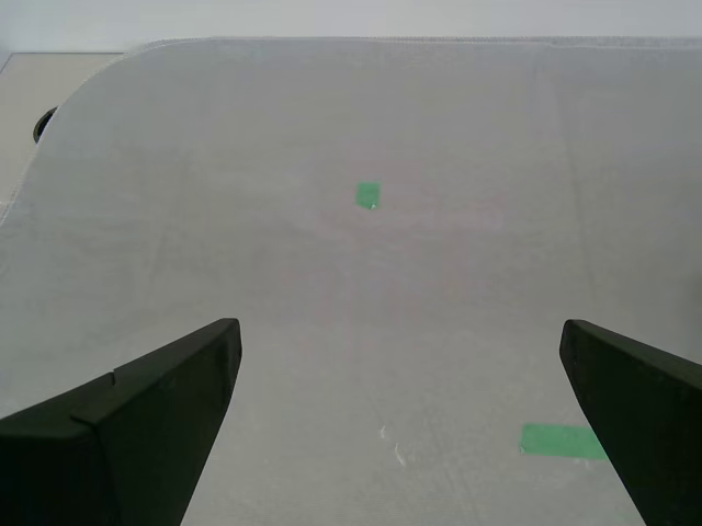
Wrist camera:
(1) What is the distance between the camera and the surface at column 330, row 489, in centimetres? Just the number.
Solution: 26.9
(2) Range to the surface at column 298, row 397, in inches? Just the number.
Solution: 11.6
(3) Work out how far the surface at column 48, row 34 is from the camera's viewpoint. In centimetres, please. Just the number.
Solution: 48.0
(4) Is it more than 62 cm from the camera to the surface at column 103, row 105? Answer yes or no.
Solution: no
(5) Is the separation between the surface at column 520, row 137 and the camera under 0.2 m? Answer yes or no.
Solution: no
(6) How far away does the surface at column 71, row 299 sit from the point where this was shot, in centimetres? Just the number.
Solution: 33.8
